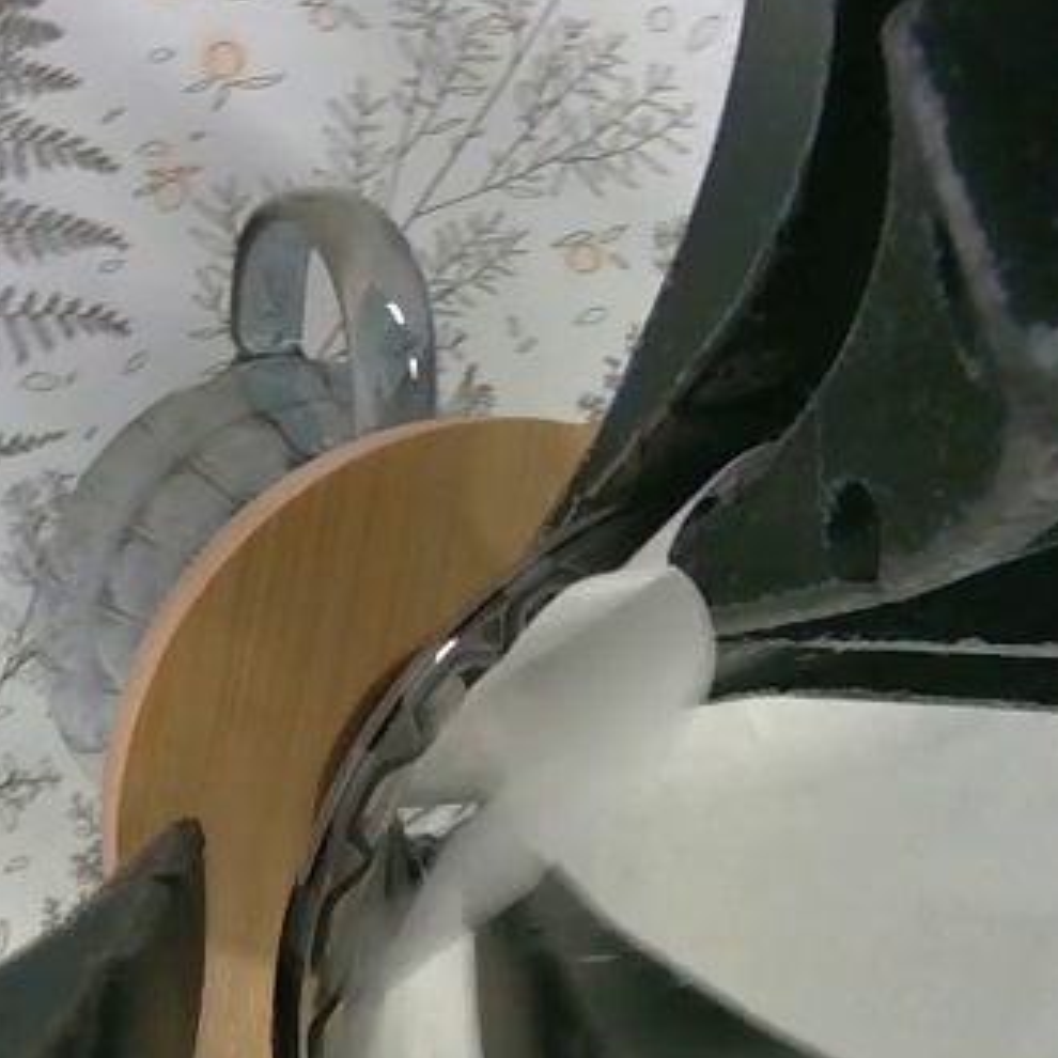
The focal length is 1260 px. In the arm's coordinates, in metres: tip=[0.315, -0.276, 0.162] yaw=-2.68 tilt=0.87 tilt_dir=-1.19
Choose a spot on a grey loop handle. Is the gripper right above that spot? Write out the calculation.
Grey loop handle: at (379, 286)
Going straight down, the gripper lands at: (335, 849)
Offset right in the image ≈ 0.012 m
Offset up in the image ≈ 0.082 m
Image right, in the arm's axes = (cos(yaw), sin(yaw)) = (cos(-2.68), sin(-2.68)) = (-0.895, -0.445)
Image up, in the arm's axes = (-sin(yaw), cos(yaw)) = (0.445, -0.895)
Move = offset right · image right + offset up · image up = 0.012 · (-0.895, -0.445) + 0.082 · (0.445, -0.895) = (0.026, -0.079) m
Target = tip + move = (0.315, -0.276) + (0.026, -0.079) = (0.341, -0.355) m
Distance to move = √(0.026² + (-0.079)²) = 0.083 m
Lined up (within 0.02 m)? 0.083 ≥ 0.02, so no
